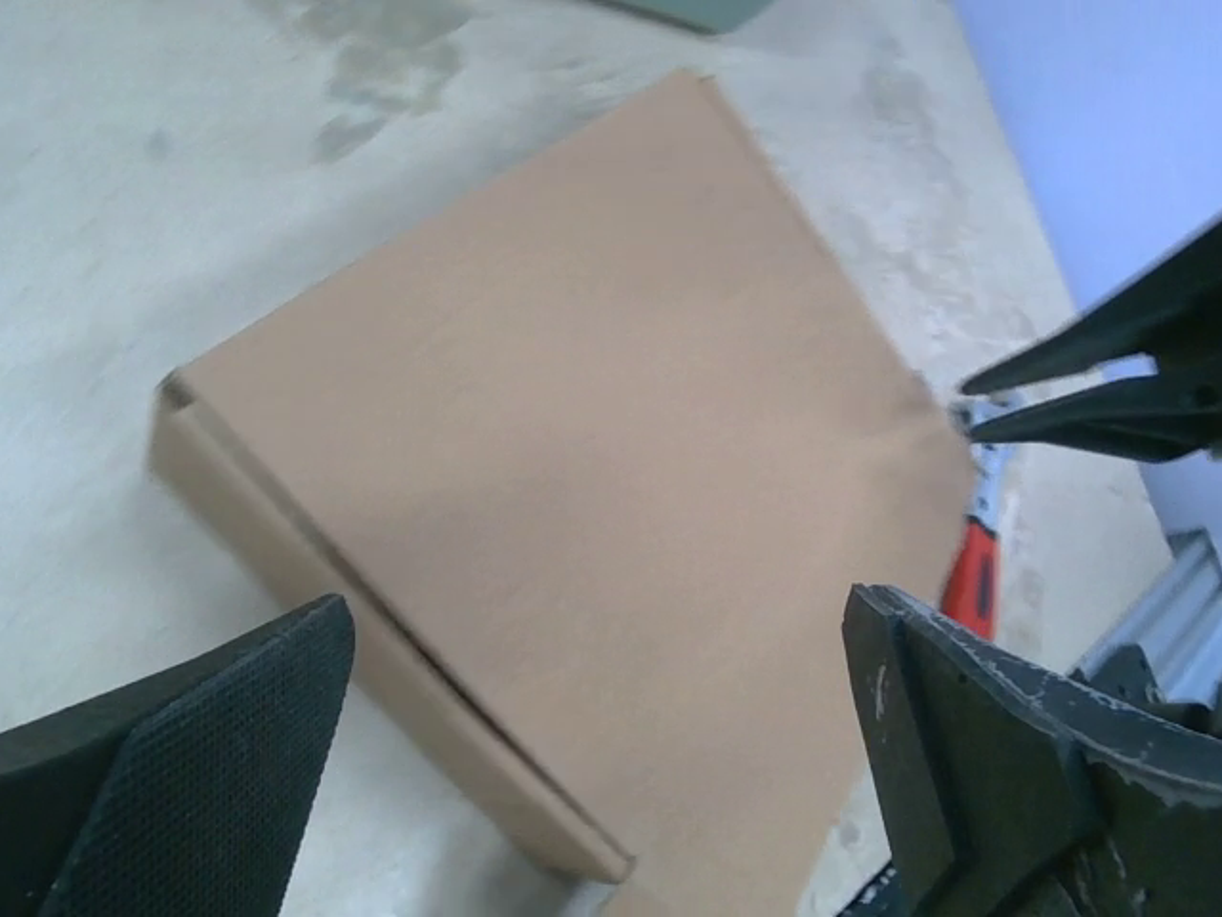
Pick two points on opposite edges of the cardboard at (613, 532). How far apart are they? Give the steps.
Real span ≈ 23.9 cm
Endpoints: (405, 235), (825, 834)
Span in the image = √((825 - 405)² + (834 - 235)²) = 732 px
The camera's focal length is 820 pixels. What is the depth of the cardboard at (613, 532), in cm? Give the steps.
Distance = focal length × real span / span in the image = 820 × 23.9 / 732 = 26.8 cm
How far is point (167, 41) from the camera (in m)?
0.280
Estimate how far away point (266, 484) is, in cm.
20.5
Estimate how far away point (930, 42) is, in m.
0.636
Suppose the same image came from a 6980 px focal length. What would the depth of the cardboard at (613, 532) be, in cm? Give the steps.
Distance = focal length × real span / span in the image = 6980 × 23.9 / 732 = 227.9 cm
